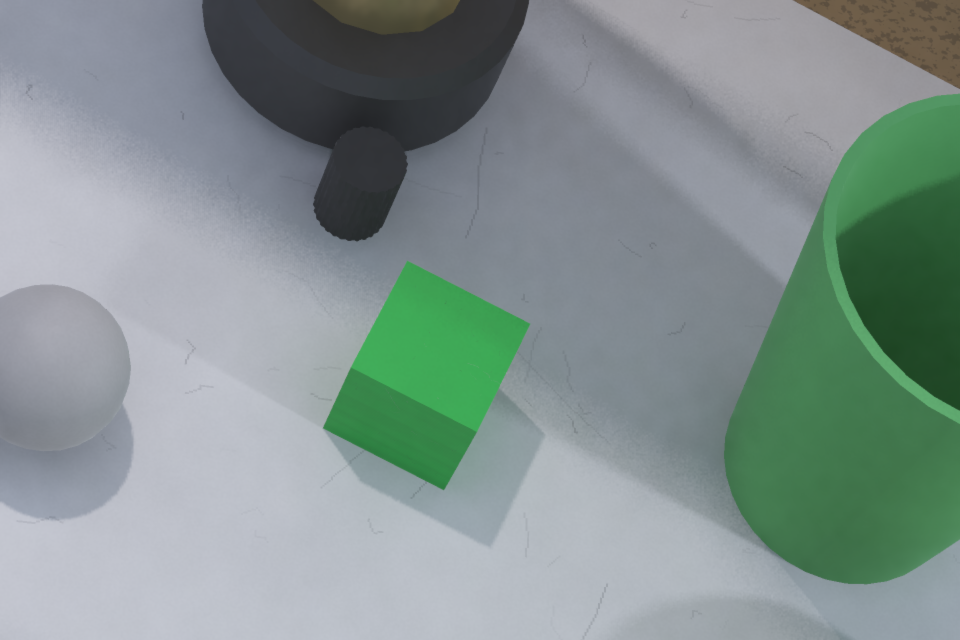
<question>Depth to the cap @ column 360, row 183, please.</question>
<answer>751 mm.</answer>
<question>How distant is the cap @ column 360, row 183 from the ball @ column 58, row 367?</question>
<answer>100 mm.</answer>
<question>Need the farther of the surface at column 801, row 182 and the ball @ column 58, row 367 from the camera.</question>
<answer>The surface at column 801, row 182.</answer>
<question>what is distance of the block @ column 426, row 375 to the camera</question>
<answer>720 mm.</answer>
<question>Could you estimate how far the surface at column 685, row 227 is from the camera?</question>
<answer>800 mm.</answer>
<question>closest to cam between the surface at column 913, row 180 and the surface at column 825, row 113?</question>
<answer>The surface at column 913, row 180.</answer>
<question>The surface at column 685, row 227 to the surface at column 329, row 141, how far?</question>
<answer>99 mm.</answer>
